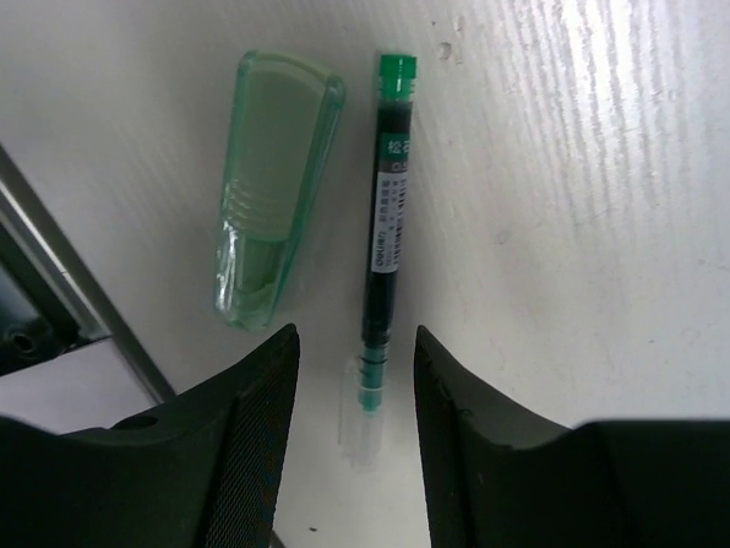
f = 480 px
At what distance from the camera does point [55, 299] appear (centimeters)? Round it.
17 centimeters
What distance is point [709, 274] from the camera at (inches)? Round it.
5 inches
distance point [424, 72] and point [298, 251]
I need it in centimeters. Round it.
6 centimeters
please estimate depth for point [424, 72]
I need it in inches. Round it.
5 inches
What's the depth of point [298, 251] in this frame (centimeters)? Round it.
15 centimeters
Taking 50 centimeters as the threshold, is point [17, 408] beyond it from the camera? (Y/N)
N
